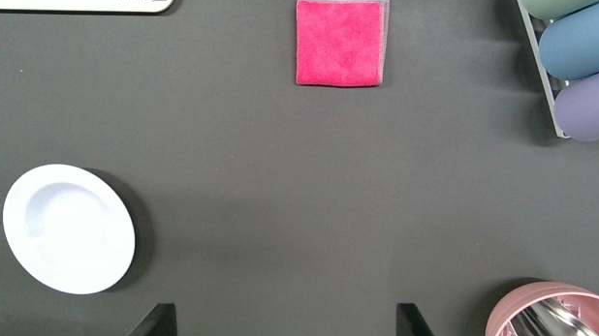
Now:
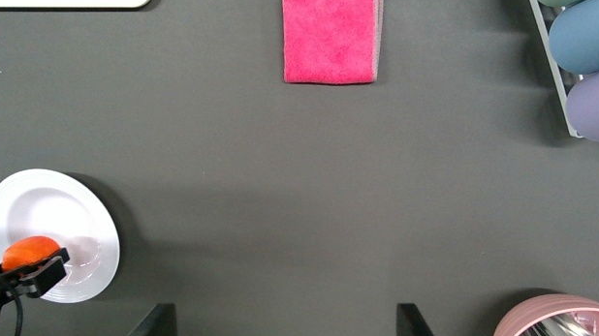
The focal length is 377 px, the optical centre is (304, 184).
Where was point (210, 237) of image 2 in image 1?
[222, 230]
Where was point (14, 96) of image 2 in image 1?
[34, 94]
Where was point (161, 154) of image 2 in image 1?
[176, 151]
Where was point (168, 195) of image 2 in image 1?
[182, 190]
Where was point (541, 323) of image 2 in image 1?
[531, 309]
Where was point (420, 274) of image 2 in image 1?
[420, 264]
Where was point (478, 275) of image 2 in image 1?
[473, 265]
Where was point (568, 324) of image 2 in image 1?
[556, 310]
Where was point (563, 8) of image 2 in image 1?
[551, 21]
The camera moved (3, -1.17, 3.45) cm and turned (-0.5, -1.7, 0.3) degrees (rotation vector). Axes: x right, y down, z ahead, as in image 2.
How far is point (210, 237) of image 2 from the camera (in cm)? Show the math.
In image 1: (222, 230)
Lens distortion: small
Without the rotation = (222, 230) rotated by (0.5, 1.7, -0.3) degrees = (234, 227)
Shift in x = 234 - 210 = 24 px
Pixels from centre = 234 - 304 = -70 px
Depth = (focal length * move right - pixels from centre * move ahead) / shift = (377 * 3 - (-70) * 3.45) / 24 = (1131 - (-241.5)) / 24 = 1372.5 / 24 = 57.2 cm
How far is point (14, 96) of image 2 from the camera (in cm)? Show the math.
In image 1: (34, 94)
Lens distortion: small
Without the rotation = (34, 94) rotated by (0.5, 1.7, -0.3) degrees = (50, 94)
Shift in x = 50 - 14 = 36 px
Pixels from centre = 50 - 304 = -254 px
Depth = (focal length * move right - pixels from centre * move ahead) / shift = (377 * 3 - (-254) * 3.45) / 36 = (1131 - (-876.3)) / 36 = 2007.3 / 36 = 55.8 cm
